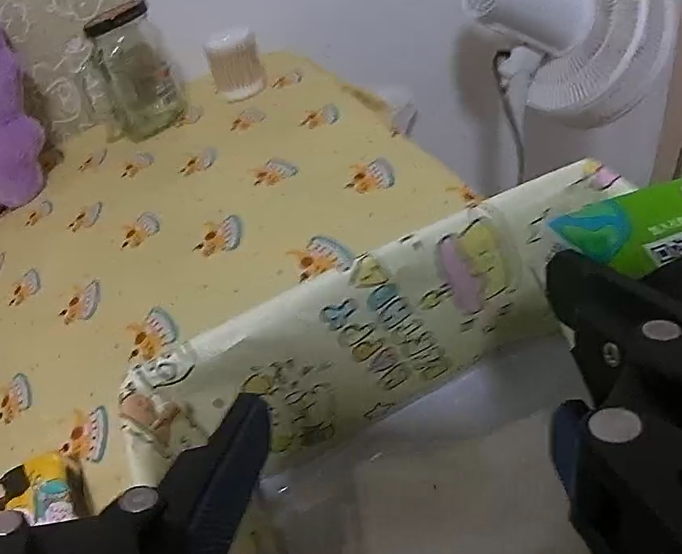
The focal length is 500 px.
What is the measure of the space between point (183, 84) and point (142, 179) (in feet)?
0.712

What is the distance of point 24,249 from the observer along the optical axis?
40.3cm

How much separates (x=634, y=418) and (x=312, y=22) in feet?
2.179

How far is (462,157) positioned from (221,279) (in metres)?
0.672

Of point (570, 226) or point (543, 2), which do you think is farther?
point (543, 2)

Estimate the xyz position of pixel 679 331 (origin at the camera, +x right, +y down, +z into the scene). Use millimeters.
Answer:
(58, 10, 71)

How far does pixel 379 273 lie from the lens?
16.3 cm

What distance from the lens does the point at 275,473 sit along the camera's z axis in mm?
199

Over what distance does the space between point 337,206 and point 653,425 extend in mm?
302

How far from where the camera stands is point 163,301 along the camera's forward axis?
314mm

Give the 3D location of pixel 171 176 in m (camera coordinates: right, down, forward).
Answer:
(-0.155, -0.090, 0.426)

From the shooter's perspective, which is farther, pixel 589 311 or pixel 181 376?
pixel 181 376

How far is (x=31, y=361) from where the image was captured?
0.302m

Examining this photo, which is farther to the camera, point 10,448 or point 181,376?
point 10,448

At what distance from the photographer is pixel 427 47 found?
0.702m

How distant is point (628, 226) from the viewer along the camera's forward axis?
104 mm

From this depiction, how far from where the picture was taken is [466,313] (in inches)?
7.41
